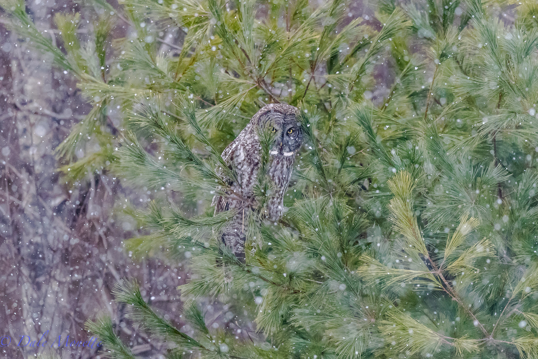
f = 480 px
Query: Is the spot at (195,79) less than 4 meters out from the lens?
Result: Yes.
Query: Estimate depth: the spot at (487,176). Report lengths in m.
Result: About 1.46 meters.
Query: Tell me the distance from the viewpoint to the great gray owl. Report lengths in m.
Result: About 1.67 meters.
Query: What's the spatial distance between the great gray owl at (251,165) and the spot at (195,79)? Report lengths in m.
Result: About 0.44 meters.
Query: distance from camera to the spot at (509,82)? Report lengths in m.
Result: About 1.31 meters.
